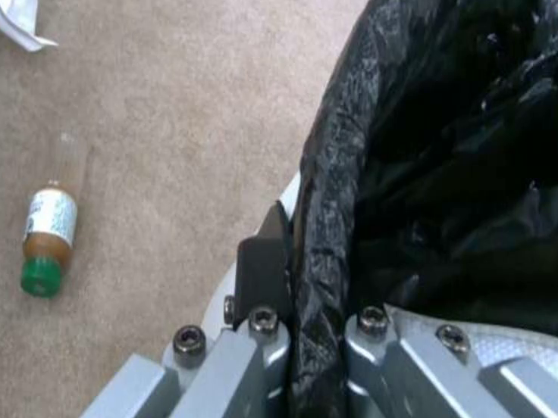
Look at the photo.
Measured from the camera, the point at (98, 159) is 0.53 m away.
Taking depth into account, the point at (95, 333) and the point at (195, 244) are 0.16 m apart.
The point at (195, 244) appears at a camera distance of 0.53 m.
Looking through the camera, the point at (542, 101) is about 0.18 m away.
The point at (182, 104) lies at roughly 0.65 m from the camera.
